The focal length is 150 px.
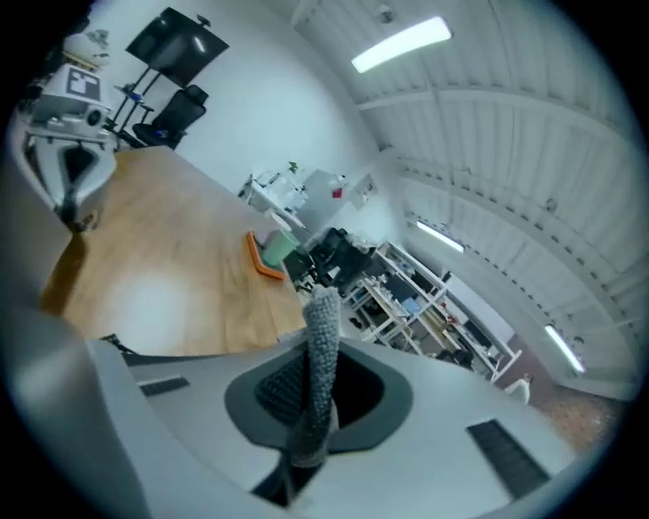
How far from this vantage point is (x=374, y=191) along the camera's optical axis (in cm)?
293.4

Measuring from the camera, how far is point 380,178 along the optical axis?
2834mm

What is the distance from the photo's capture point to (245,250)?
39.4cm

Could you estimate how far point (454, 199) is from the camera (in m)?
1.927

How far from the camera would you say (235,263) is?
32.0 cm

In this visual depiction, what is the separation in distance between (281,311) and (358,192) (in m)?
2.975

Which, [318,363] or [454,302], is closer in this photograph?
[318,363]

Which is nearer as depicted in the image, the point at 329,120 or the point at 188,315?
the point at 188,315

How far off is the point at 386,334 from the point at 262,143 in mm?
3929

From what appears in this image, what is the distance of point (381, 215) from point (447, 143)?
2101 millimetres

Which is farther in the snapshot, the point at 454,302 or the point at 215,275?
the point at 454,302

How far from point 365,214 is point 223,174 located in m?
2.729

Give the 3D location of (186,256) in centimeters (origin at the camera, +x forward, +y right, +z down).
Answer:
(21.2, -23.4, -0.4)

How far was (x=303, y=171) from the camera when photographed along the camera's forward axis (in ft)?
7.455

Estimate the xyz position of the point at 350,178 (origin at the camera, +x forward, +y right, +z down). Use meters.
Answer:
(2.626, 0.511, -1.491)

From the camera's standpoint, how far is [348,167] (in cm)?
249.7

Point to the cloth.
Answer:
(321, 345)

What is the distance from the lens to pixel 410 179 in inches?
96.72
